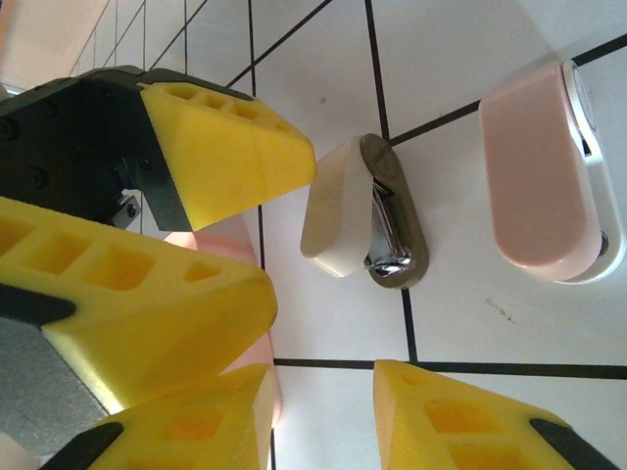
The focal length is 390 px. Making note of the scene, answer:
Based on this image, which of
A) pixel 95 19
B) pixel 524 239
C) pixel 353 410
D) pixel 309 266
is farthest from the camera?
pixel 95 19

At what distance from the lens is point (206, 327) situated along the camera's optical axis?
2.94 inches

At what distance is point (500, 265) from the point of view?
14.1 centimetres

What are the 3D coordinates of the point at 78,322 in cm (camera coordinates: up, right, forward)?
(-1.3, -3.7, 6.1)

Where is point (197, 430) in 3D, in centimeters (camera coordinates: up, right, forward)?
(-3.5, -2.1, 7.1)

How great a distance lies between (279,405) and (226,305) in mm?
164

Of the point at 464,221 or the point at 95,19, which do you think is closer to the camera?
the point at 464,221

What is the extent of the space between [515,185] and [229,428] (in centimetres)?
9.1

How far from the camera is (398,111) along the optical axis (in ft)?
0.59

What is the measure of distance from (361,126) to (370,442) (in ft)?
0.49

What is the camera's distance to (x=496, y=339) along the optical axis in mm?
140

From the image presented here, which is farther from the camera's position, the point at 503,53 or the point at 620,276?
the point at 503,53

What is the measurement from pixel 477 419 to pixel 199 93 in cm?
12.7

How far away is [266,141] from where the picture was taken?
0.13 metres

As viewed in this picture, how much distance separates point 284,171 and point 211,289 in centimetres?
7.4

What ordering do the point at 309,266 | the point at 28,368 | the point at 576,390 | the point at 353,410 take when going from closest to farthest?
the point at 28,368, the point at 576,390, the point at 353,410, the point at 309,266

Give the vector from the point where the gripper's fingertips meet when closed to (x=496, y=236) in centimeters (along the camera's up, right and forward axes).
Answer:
(3.5, 4.7, 1.1)

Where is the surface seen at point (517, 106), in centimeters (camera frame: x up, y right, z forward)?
(3.8, 5.9, 11.0)

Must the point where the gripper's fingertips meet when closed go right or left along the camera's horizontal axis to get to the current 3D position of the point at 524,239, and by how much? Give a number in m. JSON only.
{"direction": "right", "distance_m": 0.052}

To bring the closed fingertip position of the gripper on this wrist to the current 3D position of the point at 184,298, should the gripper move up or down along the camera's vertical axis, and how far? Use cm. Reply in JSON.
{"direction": "up", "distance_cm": 2.4}

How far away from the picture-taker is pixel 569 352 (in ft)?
0.41

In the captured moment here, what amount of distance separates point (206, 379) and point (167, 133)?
0.09 meters

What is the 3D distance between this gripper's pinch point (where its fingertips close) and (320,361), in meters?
0.11

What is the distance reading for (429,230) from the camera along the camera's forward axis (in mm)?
163

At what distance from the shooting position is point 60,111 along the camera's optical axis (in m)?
0.12

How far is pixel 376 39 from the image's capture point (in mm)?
192

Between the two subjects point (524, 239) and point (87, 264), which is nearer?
point (87, 264)
